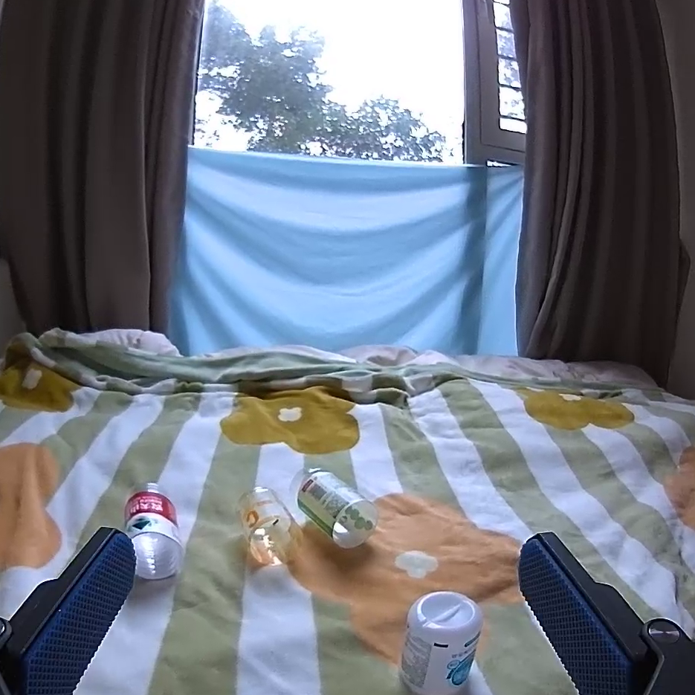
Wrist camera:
Checking: how far is the striped floral blanket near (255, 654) from the green-labelled container near (337, 507) in centimeters? Reply in plain English.
As the crow flies, the striped floral blanket to the green-labelled container near (337, 507) is 19 cm.
Which is closer: the green-labelled container near (337, 507), the striped floral blanket? Reply in plain English.
Looking at the green-labelled container near (337, 507) and the striped floral blanket, what sits nearer the lens is the striped floral blanket.
The green-labelled container near (337, 507) width in centimeters? Reply in plain English.
The green-labelled container near (337, 507) has a width of 6 cm.
Is the white bottle near (442, 643) or is the red-labelled bottle near (152, 531) the farther one from the camera? Reply in plain English.
Depth comparison of the white bottle near (442, 643) and the red-labelled bottle near (152, 531): the farther is the red-labelled bottle.
what is distance between the white bottle near (442, 643) and the small orange-tinted container near (267, 525)
(in centimeters) Reply in plain English.
A string stretched from the white bottle near (442, 643) to the small orange-tinted container near (267, 525) would measure 24 cm.
How long is the green-labelled container near (337, 507) please in centimeters? Reply in plain English.
The longest visible dimension of the green-labelled container near (337, 507) is 11 cm.
